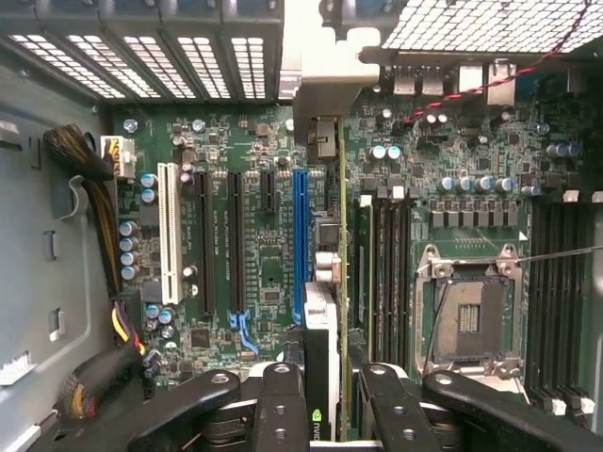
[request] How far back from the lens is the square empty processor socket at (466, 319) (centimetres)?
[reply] 25.5cm
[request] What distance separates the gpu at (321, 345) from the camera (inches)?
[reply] 5.0in
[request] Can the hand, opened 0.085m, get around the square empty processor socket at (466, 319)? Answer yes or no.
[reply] Yes
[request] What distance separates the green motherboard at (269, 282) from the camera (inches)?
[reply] 9.6in
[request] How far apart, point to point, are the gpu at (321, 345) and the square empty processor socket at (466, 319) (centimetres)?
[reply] 17.0cm
